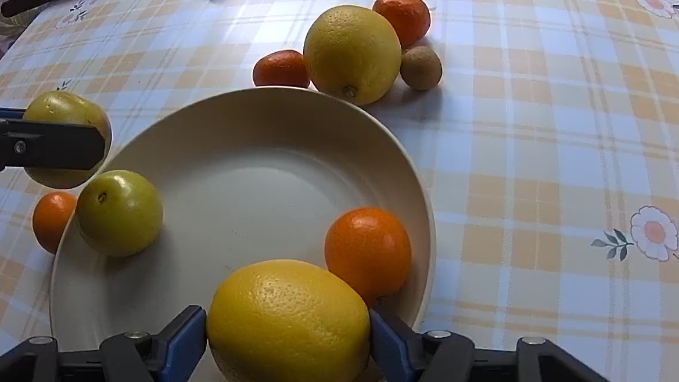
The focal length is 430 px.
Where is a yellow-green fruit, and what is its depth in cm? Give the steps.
Pixel: (286, 326)
Endpoints: (207, 335), (369, 335)
Span in pixels = 369 - 207 = 162 px
Physical span ≈ 4.7 cm
Depth = focal length * physical span / span in pixels = 430 * 4.7 / 162 = 12.5 cm
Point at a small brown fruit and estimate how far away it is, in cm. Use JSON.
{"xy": [421, 67], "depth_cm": 22.3}
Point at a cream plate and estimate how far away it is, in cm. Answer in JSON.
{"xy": [253, 174], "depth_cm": 23.9}
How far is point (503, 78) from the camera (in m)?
0.229
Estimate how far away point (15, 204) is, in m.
0.297
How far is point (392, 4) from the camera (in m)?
0.242
